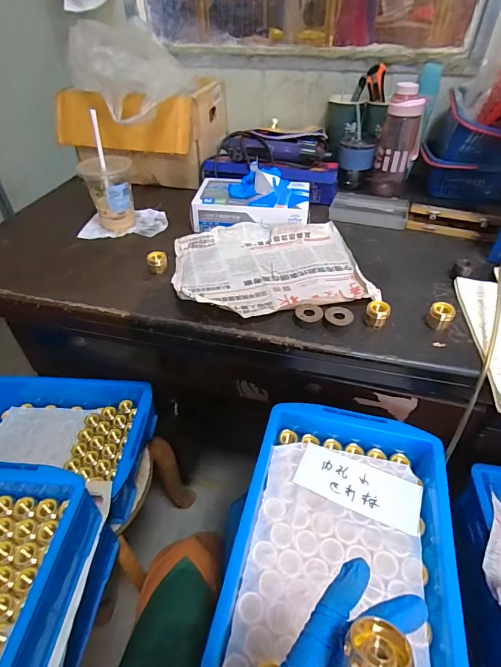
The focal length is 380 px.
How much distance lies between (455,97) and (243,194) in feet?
1.566

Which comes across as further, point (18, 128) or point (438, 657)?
point (18, 128)

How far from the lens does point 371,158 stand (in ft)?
2.768

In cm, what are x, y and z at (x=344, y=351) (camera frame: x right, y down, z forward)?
(12.6, 2.5, 51.0)

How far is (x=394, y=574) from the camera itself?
442mm

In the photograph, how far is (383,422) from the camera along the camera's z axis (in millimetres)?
544

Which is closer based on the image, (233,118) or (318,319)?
(318,319)

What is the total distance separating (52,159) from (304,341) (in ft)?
4.371

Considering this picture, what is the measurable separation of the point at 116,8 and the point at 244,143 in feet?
1.532

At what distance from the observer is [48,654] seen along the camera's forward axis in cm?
44.3

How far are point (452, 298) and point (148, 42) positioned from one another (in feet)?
2.654

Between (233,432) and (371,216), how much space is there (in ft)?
2.327

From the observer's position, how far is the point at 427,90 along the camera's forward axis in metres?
0.802

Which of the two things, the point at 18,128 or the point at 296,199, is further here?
the point at 18,128

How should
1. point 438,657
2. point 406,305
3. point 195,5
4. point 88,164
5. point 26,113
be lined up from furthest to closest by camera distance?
point 26,113
point 195,5
point 88,164
point 406,305
point 438,657

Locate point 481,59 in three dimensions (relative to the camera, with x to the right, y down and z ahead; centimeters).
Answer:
(48.3, -57.3, 79.3)

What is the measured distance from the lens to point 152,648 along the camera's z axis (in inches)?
17.73

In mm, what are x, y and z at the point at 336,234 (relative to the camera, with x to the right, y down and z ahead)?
(163, -186, 716)

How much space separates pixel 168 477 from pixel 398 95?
0.981 m

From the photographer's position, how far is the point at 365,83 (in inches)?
32.21

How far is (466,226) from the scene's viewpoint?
2.381 ft

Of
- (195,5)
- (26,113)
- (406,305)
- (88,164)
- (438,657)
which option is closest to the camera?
(438,657)

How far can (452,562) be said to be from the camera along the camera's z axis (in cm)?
41.4
